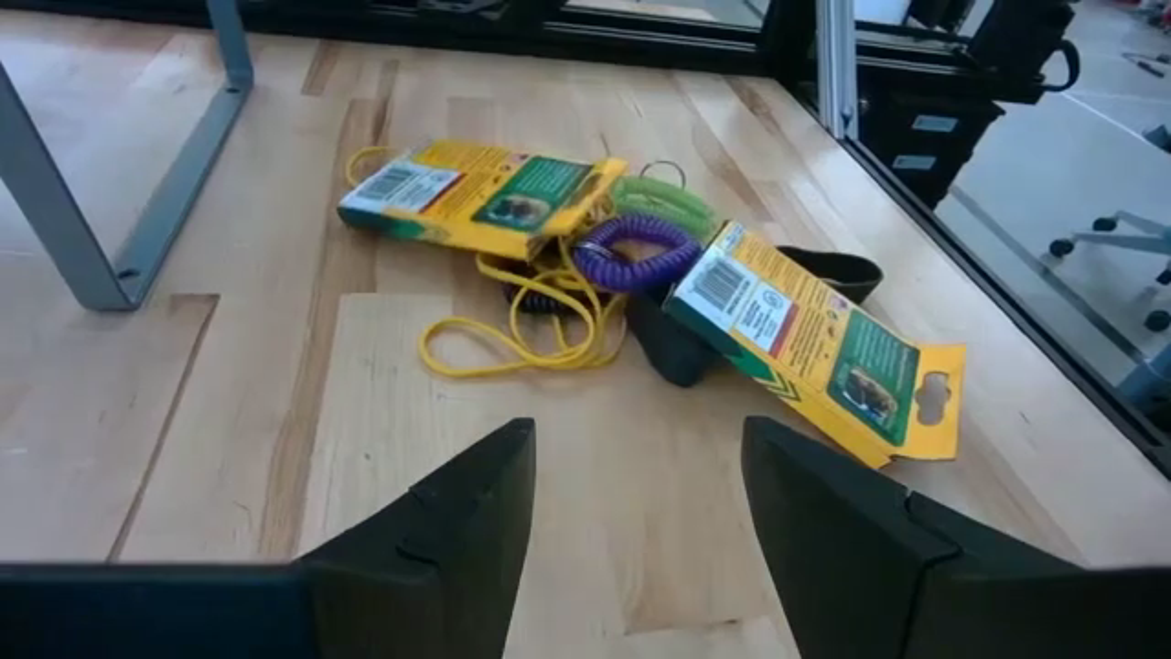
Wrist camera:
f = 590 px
Based on the photo, the length of the box at [868, 383] is estimated at 11 cm.
Measured in 3D, the distance from the box at [868, 383] to the grey stand at [107, 284] is 27 cm.
